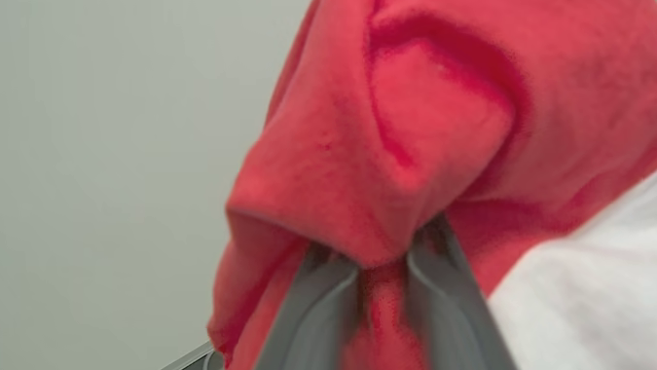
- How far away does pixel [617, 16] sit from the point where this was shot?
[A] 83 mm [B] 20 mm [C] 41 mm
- A
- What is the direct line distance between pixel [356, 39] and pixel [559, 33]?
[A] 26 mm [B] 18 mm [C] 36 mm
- C
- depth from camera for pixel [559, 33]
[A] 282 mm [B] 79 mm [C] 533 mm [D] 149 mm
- B
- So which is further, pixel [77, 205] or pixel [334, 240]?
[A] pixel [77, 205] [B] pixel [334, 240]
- A
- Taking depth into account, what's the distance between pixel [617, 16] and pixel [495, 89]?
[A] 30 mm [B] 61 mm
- A
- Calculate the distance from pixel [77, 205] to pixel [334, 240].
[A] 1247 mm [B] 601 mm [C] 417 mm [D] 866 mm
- B
